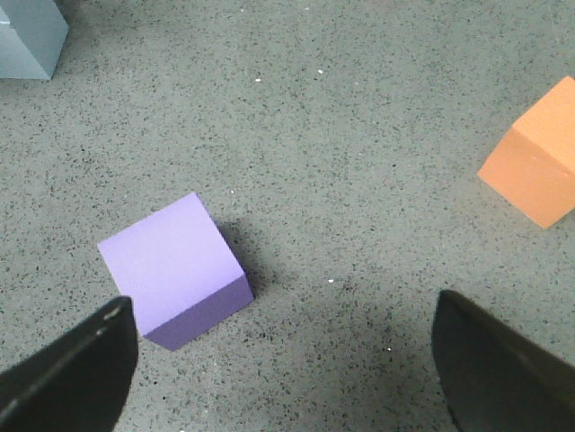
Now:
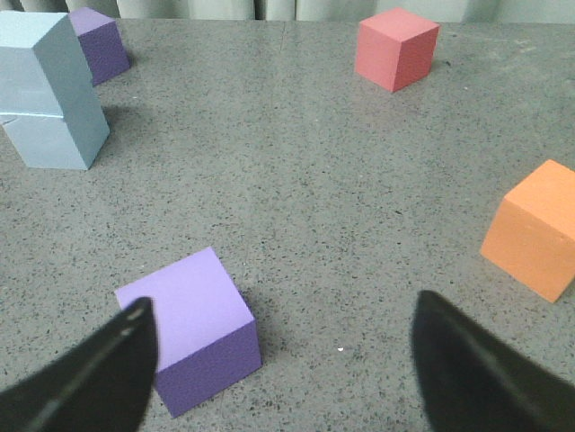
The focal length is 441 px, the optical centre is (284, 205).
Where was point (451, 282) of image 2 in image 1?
[445, 208]
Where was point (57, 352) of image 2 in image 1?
[49, 289]
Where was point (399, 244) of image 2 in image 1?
[394, 166]
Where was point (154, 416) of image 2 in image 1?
[153, 350]
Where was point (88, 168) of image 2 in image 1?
[51, 77]
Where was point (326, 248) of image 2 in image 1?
[318, 173]
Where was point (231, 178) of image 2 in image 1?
[212, 88]
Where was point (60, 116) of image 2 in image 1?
[6, 22]
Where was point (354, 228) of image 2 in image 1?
[347, 148]
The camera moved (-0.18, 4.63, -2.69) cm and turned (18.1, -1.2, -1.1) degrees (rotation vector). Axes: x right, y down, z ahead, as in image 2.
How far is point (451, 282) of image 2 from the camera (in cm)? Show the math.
In image 1: (445, 208)
Lens distortion: small
With the camera's turn undone = (445, 208) rotated by (-18.1, 1.2, 1.1) degrees = (463, 357)
Parallax in y = 357 - 282 = 75 px
Pixels from centre = 357 - 205 = 152 px
Depth = (focal length × move down - pixels from centre × move ahead) / parallax = (441 × 4.63 - 152 × (-2.69)) / 75 = (2041.83 - (-408.88)) / 75 = 2450.71 / 75 = 32.7 cm
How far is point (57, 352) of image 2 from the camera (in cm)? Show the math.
In image 1: (49, 289)
Lens distortion: small
With the camera's turn undone = (49, 289) rotated by (-18.1, 1.2, 1.1) degrees = (31, 441)
Parallax in y = 441 - 352 = 89 px
Pixels from centre = 441 - 205 = 236 px
Depth = (focal length × move down - pixels from centre × move ahead) / parallax = (441 × 4.63 - 236 × (-2.69)) / 89 = (2041.83 - (-634.84)) / 89 = 2676.67 / 89 = 30.1 cm
